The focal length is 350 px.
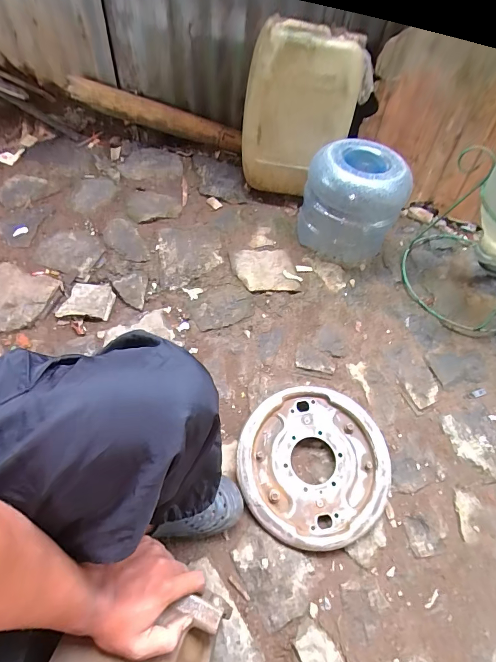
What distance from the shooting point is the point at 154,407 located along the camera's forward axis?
27.6 cm

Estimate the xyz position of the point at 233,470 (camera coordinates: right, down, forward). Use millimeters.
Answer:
(-30, 283, 715)

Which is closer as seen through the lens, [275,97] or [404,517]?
[404,517]

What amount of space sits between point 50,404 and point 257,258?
76.7 centimetres

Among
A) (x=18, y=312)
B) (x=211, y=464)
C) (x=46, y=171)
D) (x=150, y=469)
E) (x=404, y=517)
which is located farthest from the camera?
(x=46, y=171)

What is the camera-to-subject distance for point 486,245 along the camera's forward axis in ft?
2.874

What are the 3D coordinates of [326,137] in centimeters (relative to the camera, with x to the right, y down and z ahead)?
(21.3, -52.3, 95.3)

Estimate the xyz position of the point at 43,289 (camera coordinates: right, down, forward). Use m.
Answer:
(-0.488, -0.100, 0.842)

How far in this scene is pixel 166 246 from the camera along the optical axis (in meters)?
0.941

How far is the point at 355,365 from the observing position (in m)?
0.850

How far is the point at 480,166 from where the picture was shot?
3.354 feet

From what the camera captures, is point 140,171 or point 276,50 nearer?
point 276,50

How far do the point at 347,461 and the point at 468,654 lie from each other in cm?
35.1

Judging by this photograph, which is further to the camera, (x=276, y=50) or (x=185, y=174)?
(x=185, y=174)

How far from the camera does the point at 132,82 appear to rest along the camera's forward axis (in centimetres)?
101.6

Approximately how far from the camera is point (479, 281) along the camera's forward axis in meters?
1.001

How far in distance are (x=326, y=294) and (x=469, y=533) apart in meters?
0.598

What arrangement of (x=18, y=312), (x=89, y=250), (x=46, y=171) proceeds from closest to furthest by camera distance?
(x=18, y=312) → (x=89, y=250) → (x=46, y=171)

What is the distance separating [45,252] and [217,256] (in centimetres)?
43.1

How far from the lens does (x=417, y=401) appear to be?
32.16 inches

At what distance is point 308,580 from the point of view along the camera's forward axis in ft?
2.053

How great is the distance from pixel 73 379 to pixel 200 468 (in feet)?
0.664

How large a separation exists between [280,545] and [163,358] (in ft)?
1.719
